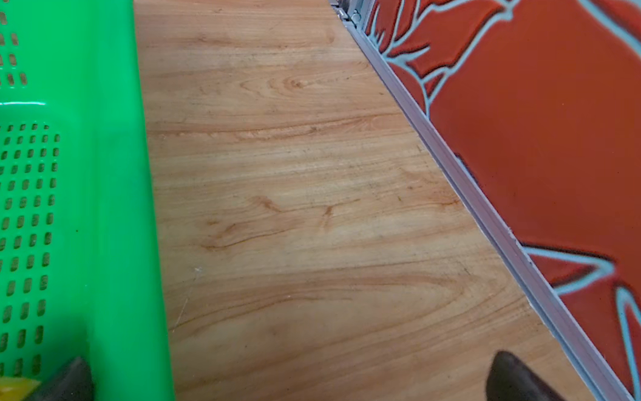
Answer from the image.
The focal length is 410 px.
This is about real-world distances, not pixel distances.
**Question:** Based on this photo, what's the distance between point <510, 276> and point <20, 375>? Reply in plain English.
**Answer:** Around 26.2 centimetres.

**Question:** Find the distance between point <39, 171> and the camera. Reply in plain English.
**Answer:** Close to 22.4 centimetres.

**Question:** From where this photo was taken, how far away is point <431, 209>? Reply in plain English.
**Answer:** The camera is 29.0 centimetres from point <431, 209>.

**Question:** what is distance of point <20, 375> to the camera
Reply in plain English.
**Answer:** Maybe 16.8 centimetres.

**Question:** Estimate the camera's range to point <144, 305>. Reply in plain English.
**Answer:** 11.0 centimetres.

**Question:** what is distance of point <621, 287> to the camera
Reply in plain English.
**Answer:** Approximately 28.3 centimetres.

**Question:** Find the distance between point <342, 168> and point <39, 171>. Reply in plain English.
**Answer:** Around 19.1 centimetres, point to point.

